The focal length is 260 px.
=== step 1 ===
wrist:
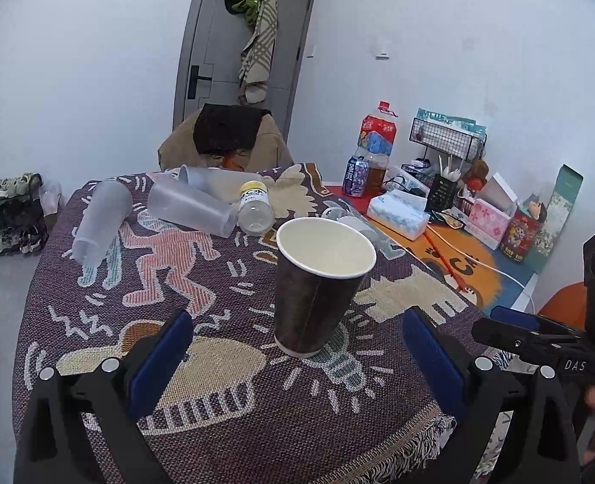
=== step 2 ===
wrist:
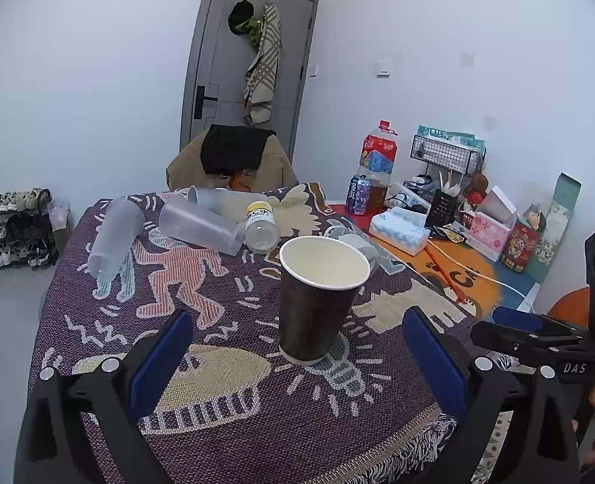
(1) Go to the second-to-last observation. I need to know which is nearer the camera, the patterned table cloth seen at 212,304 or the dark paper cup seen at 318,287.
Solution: The dark paper cup.
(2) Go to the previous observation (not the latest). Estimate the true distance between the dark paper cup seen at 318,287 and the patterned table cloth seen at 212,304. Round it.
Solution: approx 17 centimetres
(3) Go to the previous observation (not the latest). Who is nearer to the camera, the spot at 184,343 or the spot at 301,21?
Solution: I'd say the spot at 184,343.
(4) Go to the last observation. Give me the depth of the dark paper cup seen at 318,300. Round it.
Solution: Around 22 centimetres.
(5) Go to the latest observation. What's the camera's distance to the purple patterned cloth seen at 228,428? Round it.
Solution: The depth is 20 centimetres.
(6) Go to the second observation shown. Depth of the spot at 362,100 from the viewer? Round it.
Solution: Around 132 centimetres.
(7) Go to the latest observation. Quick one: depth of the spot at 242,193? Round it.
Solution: Somewhere near 61 centimetres.
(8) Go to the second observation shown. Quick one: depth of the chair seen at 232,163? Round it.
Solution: The chair seen at 232,163 sits about 110 centimetres away.
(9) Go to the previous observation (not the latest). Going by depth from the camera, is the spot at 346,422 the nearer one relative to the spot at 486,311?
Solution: yes
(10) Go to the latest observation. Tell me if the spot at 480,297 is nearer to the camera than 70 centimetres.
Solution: yes
